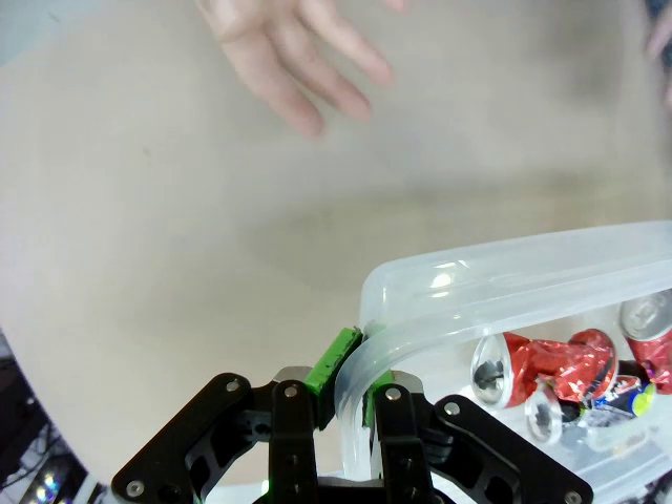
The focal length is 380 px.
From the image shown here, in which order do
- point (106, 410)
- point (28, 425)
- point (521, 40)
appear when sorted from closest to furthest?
point (521, 40)
point (106, 410)
point (28, 425)

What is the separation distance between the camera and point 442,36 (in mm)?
294

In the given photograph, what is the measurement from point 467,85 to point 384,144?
9.7 centimetres

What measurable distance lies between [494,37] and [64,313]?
544mm

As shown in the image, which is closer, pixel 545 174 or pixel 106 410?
pixel 545 174

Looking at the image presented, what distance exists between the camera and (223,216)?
339 millimetres

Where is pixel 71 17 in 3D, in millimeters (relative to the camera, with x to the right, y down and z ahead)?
(-271, -246, 264)

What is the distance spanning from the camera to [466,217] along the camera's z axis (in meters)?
0.349

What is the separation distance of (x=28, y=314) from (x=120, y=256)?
180 millimetres

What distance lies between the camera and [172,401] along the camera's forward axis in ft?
1.319

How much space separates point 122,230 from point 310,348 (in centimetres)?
22.7

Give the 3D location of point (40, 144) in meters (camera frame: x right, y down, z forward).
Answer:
(-0.313, -0.120, 0.304)

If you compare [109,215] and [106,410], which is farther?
[106,410]

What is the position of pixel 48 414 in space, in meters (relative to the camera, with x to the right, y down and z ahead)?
(-0.422, 0.230, 0.411)

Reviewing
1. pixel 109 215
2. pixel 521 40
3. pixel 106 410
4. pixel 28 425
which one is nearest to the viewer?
pixel 521 40

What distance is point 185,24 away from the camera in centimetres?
28.1

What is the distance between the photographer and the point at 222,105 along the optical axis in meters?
0.308

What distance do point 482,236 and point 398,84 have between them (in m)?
0.166

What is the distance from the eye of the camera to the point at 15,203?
1.050 ft

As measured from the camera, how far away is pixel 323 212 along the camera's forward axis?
342 mm

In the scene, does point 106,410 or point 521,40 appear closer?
point 521,40

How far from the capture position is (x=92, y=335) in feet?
1.222

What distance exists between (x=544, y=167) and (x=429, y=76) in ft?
0.483
